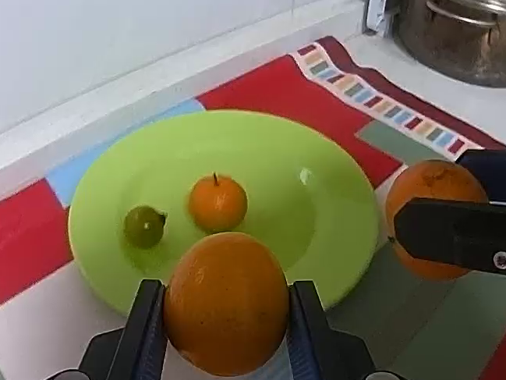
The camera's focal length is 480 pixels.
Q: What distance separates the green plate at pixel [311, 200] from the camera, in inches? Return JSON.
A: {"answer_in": 13.7}
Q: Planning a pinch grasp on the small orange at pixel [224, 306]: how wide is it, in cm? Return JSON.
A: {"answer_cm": 3.0}
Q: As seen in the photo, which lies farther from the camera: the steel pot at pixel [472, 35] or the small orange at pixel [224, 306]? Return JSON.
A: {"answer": "steel pot"}
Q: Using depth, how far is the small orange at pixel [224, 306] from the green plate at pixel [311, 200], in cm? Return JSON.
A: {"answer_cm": 25.3}
